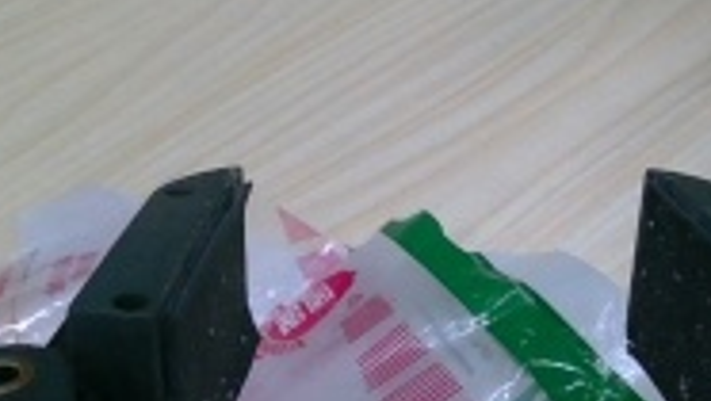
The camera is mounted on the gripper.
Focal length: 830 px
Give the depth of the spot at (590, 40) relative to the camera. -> Roughly 10.6 inches
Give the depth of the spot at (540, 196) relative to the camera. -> Roughly 9.1 inches
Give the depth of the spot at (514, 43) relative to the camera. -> Roughly 10.8 inches
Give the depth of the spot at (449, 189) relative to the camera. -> Roughly 9.3 inches
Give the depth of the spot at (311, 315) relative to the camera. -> Roughly 7.0 inches
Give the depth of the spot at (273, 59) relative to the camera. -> Roughly 11.2 inches
